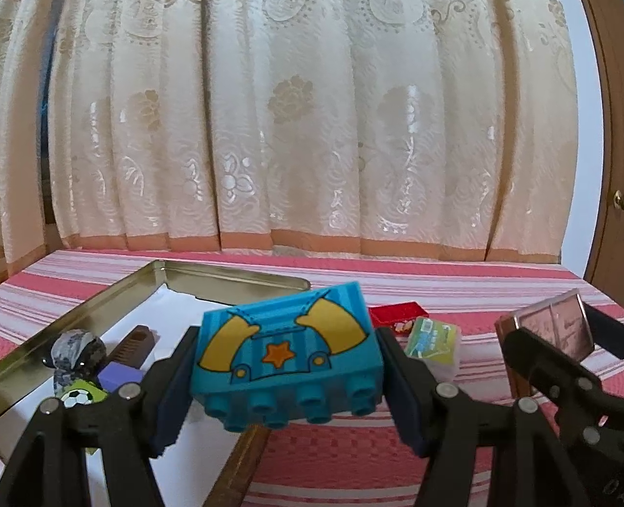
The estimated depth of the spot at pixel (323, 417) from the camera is 3.6 inches.
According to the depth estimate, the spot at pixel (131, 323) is 10.5 inches from the camera.
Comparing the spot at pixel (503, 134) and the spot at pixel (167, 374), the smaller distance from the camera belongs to the spot at pixel (167, 374).
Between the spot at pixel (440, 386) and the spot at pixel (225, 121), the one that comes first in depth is the spot at pixel (440, 386).
